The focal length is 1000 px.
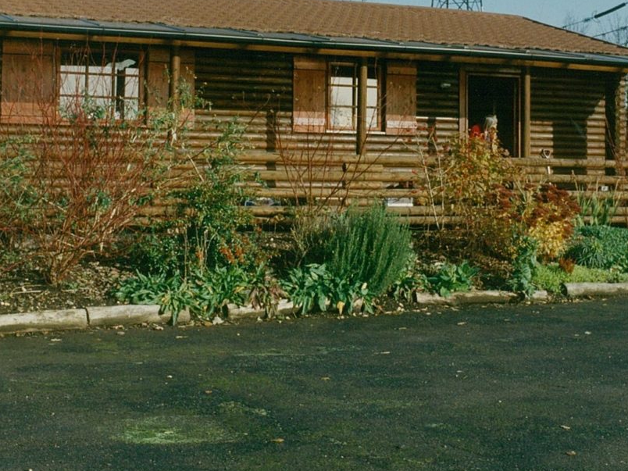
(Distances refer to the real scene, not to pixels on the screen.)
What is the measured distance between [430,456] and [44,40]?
38.8ft

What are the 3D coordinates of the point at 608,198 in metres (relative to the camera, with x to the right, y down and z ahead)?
(4.37, -0.54, 14.65)

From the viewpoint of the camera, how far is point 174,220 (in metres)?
10.3

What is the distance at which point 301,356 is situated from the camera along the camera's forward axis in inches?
306

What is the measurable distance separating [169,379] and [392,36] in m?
11.4

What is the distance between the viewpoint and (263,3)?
1932 centimetres

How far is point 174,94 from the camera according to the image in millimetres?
11953

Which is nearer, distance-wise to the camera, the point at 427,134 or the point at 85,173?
the point at 85,173

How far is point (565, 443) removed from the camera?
5310 millimetres

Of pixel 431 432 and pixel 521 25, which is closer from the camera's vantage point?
pixel 431 432

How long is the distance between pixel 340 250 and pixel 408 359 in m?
2.88

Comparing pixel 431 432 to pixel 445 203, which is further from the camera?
pixel 445 203

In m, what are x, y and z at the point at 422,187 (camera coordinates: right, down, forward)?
(1.37, -0.60, 12.48)

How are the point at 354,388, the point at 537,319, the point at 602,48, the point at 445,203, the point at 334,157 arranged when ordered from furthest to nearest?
the point at 602,48
the point at 334,157
the point at 445,203
the point at 537,319
the point at 354,388

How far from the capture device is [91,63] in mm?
15994

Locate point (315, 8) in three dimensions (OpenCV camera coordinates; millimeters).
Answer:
(36, -4527, 19699)

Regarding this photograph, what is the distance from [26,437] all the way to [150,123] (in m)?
5.65

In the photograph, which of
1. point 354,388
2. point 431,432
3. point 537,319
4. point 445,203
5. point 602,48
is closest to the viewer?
point 431,432

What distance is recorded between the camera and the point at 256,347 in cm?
816

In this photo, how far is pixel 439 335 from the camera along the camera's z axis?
28.7 ft

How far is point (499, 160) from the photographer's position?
39.9ft

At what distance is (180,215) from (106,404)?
14.1 ft

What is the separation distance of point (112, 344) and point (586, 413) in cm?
399
